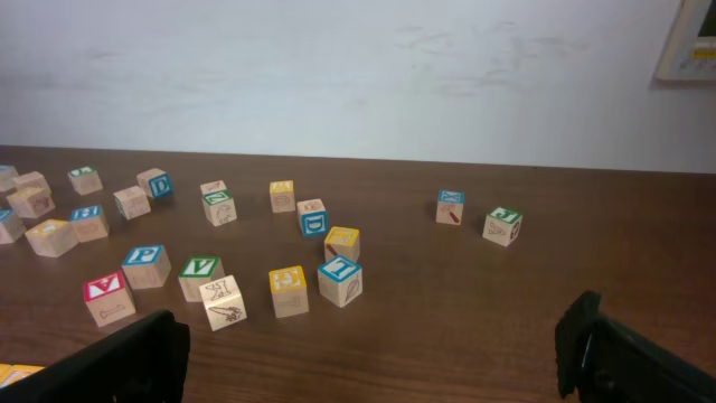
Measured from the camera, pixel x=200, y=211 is 495 millimeters away.
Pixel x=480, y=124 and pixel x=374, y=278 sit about 350 millimeters from each other.
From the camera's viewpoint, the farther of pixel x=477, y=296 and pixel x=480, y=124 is pixel x=480, y=124.
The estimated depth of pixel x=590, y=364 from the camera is 81 millimeters.
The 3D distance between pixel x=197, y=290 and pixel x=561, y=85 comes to 562 millimeters.
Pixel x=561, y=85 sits 542 millimeters from the camera.
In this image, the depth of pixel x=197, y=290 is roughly 337 millimeters.
